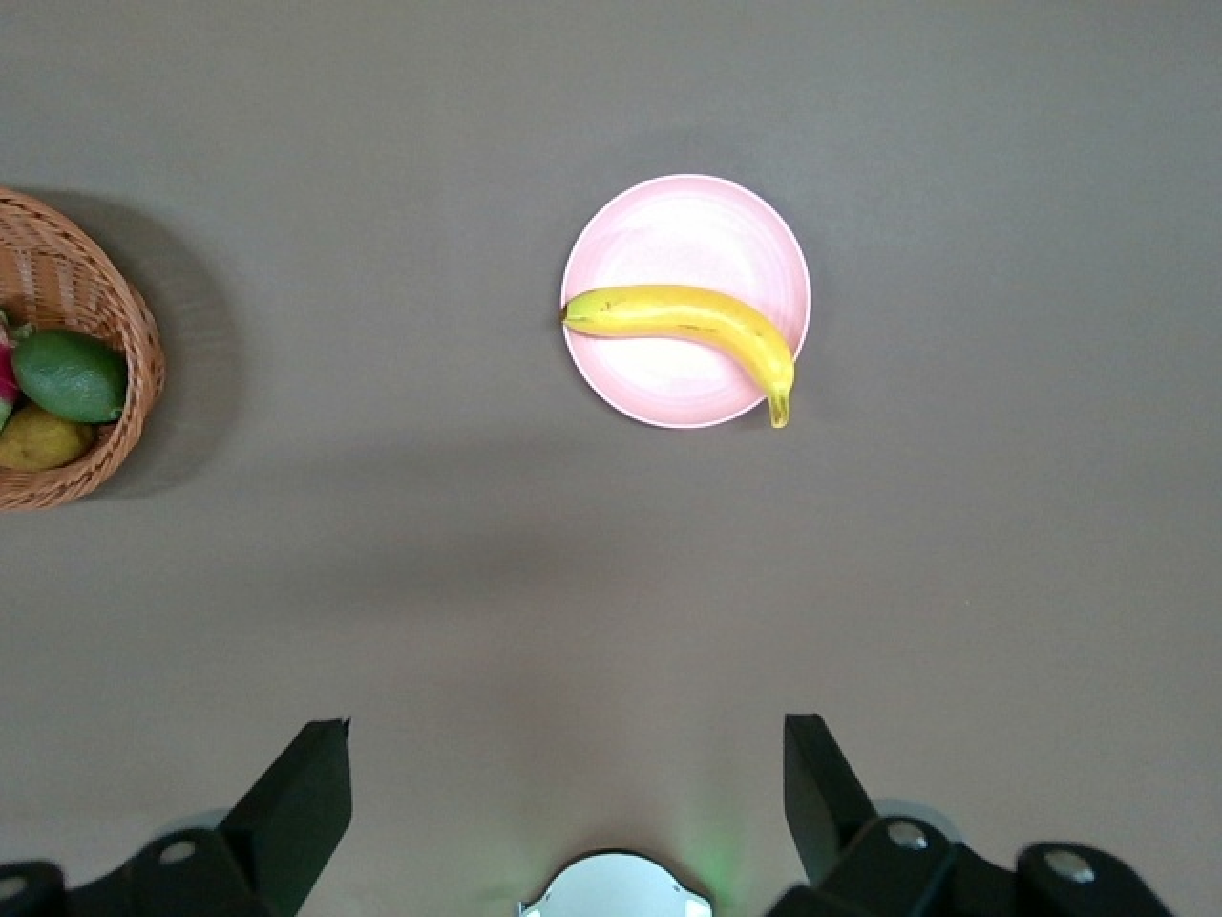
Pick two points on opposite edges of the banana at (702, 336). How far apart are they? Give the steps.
Physical span ≈ 16.6 cm
Endpoints: (601, 288), (794, 381)
Apparent span = √((794 - 601)² + (381 - 288)²) = 214 px
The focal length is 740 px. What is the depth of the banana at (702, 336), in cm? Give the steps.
Depth = focal length × physical span / apparent span = 740 × 16.6 / 214 = 57.4 cm
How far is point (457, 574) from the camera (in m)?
0.658
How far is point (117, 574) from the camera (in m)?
0.660
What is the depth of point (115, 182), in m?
0.590
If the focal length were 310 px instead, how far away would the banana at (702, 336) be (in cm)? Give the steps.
Depth = focal length × physical span / apparent span = 310 × 16.6 / 214 = 24.0 cm
